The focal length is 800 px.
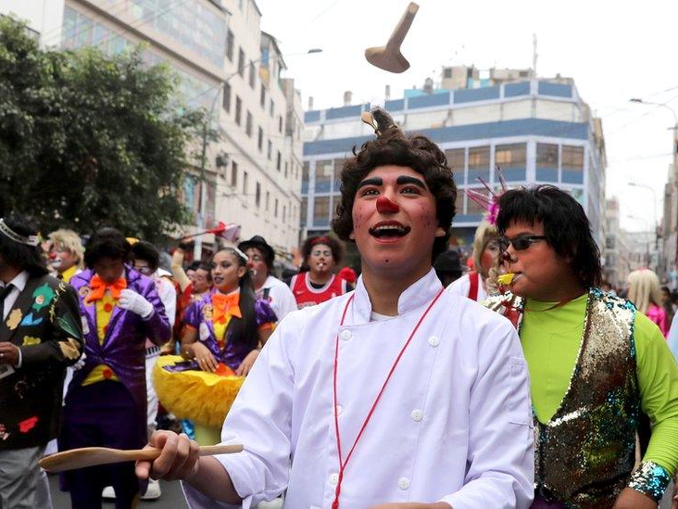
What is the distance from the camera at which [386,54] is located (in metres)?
2.47

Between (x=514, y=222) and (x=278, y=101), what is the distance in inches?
1767

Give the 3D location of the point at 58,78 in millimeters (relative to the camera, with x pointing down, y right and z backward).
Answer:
(-4279, -6807, -19199)

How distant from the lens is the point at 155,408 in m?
8.14

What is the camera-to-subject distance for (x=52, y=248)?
323 inches

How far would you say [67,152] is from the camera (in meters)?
18.7

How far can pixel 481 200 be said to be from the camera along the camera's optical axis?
15.6 feet

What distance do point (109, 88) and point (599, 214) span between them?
6878 centimetres

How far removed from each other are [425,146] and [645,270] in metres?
7.22

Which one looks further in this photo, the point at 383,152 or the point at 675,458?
the point at 675,458

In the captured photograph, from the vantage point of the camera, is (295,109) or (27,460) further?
(295,109)

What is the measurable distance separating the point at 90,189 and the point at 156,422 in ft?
35.7

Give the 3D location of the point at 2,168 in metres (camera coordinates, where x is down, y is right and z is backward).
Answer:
(-1.88, -7.36, -17.22)

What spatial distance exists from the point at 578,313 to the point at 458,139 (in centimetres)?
6022

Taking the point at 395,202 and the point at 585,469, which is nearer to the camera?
the point at 395,202

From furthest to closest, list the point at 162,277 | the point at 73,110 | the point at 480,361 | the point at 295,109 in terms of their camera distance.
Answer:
the point at 295,109
the point at 73,110
the point at 162,277
the point at 480,361

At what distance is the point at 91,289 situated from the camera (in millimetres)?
5429

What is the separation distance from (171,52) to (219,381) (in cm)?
2698

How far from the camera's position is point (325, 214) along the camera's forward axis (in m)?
70.7

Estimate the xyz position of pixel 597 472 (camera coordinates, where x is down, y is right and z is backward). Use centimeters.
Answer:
(75, 89, -282)

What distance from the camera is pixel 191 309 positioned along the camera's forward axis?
6257mm

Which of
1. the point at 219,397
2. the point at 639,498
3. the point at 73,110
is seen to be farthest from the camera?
the point at 73,110

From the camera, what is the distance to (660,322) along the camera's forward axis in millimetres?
9516
